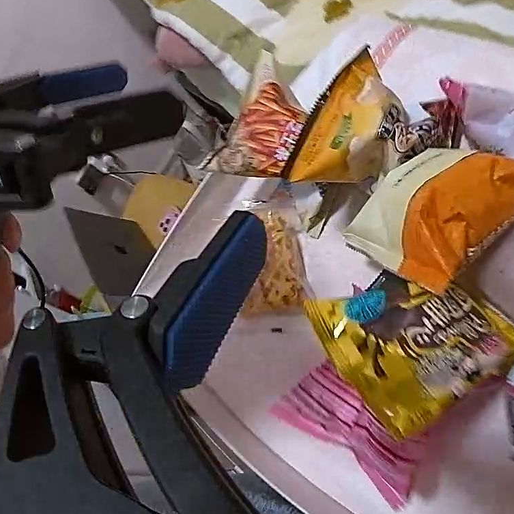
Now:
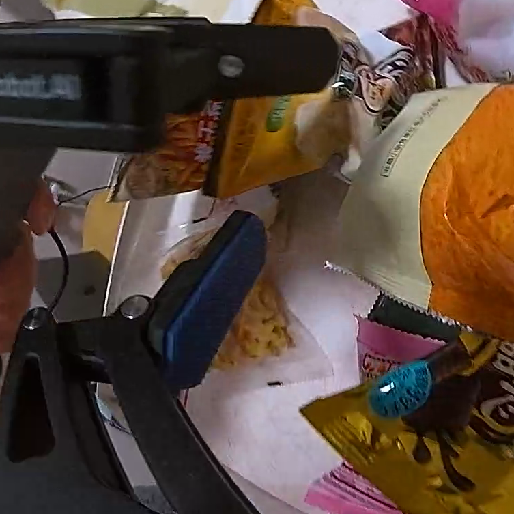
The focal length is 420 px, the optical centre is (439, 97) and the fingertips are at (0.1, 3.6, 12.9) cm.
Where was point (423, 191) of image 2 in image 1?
[411, 198]
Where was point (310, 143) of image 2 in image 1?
[355, 163]
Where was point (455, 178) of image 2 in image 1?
[431, 194]
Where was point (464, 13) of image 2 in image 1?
[469, 103]
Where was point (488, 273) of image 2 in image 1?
[435, 253]
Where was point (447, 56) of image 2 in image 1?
[462, 130]
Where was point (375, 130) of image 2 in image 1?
[397, 163]
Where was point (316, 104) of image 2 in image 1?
[365, 138]
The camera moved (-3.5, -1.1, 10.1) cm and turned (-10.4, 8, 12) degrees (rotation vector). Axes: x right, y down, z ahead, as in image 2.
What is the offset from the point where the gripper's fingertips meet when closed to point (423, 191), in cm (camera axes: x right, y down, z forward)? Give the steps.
Match in image 1: (411, 198)
Lens distortion: small
Corrected for the turn = (411, 198) rotated by (10.4, -8, -12) degrees = (367, 131)
Parallax in y = 131 - 191 = -60 px
Pixels from centre = 131 - 97 = 34 px
Depth = (focal length * move down - pixels from centre * move ahead) / parallax = (420 * (-1.1) - 34 * 10.1) / (-60) = (-462 - 343.4) / (-60) = -805.4 / (-60) = 13.4 cm
Right of the camera = (x - centre x) * depth / focal length = (423 - 439) * 13.4 / 420 = -0.5 cm
Down from the camera = (y - centre y) * depth / focal length = (191 - 97) * 13.4 / 420 = 3.0 cm
From the fingertips = (right, down, depth) - fingertips = (-0.5, 3.0, 13.4) - (0.1, 3.6, 12.9) = (-0.6, -0.6, 0.5) cm
If I closed now, would that point be between the fingertips? maybe
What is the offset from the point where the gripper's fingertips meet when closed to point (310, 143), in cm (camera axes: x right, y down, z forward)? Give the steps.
Match in image 1: (355, 163)
Lens distortion: small
Corrected for the turn = (355, 163) rotated by (10.4, -8, -12) degrees = (302, 110)
Parallax in y = 110 - 143 = -33 px
Pixels from centre = 110 - 97 = 13 px
Depth = (focal length * move down - pixels from centre * move ahead) / parallax = (420 * (-1.1) - 13 * 10.1) / (-33) = (-462 - 131.3) / (-33) = -593.3 / (-33) = 18.0 cm
Right of the camera ~ -5.8 cm
Down from the camera ~ 2.0 cm
From the fingertips = (right, down, depth) - fingertips = (-5.8, 2.0, 18.0) - (0.1, 3.6, 12.9) = (-5.9, -1.6, 5.1) cm
If I closed now, would that point be between the fingertips? no
